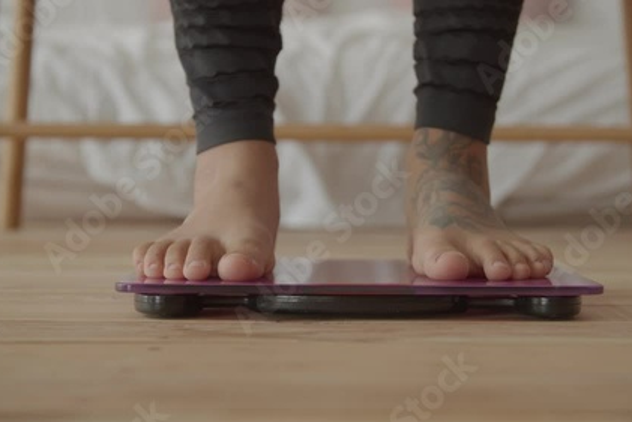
real distance the purple glass scale platform at (368, 281) to the digital bathroom scale at (359, 290) = 0.024 meters
